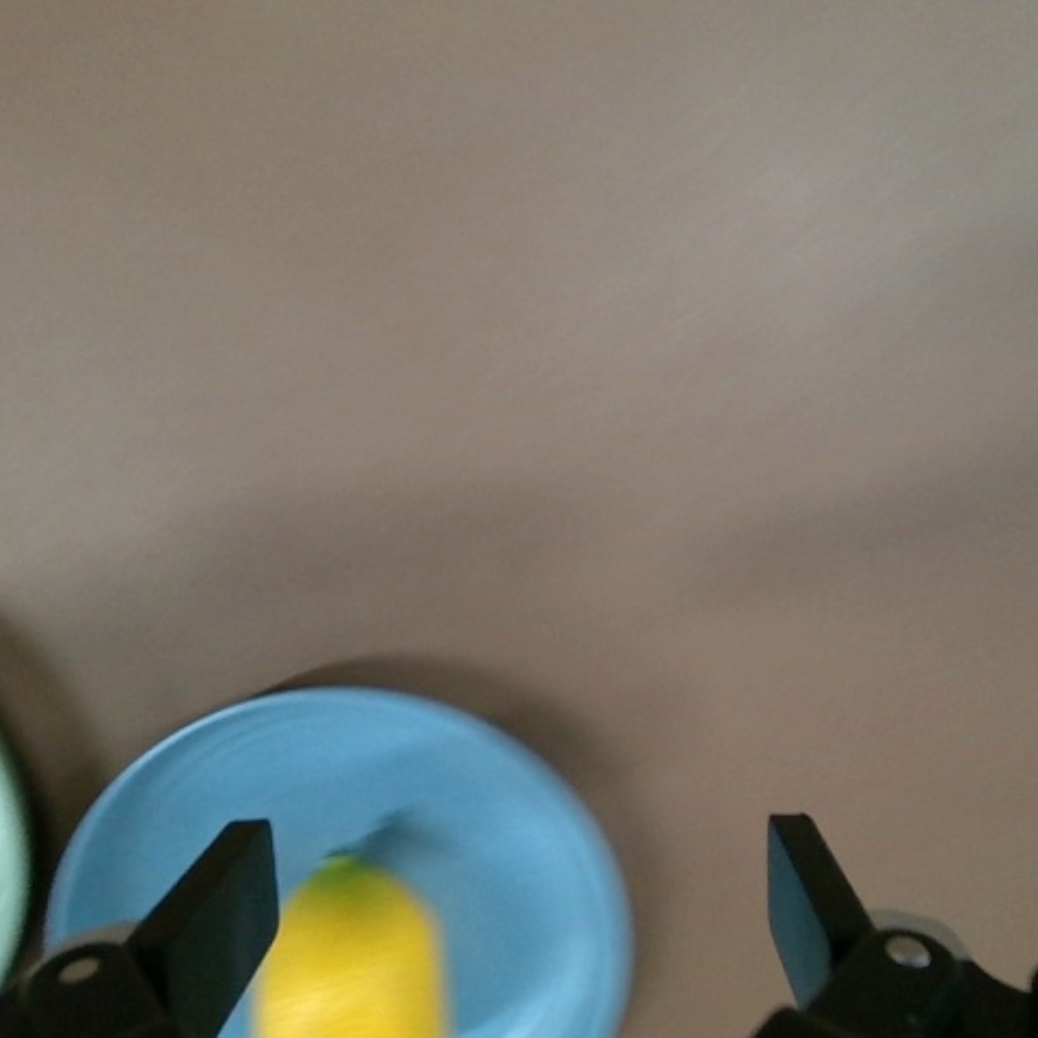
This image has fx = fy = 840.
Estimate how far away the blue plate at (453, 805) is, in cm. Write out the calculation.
Actual size: about 19.2 cm
Edge pixels: (105, 792), (626, 909)
Size in pixels = sqrt((626 - 105)^2 + (909 - 792)^2) = 534 px
Depth = focal length * actual size / size in pixels = 840 * 19.2 / 534 = 30.2 cm
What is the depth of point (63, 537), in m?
0.296
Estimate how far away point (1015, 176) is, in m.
0.285
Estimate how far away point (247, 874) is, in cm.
13.6
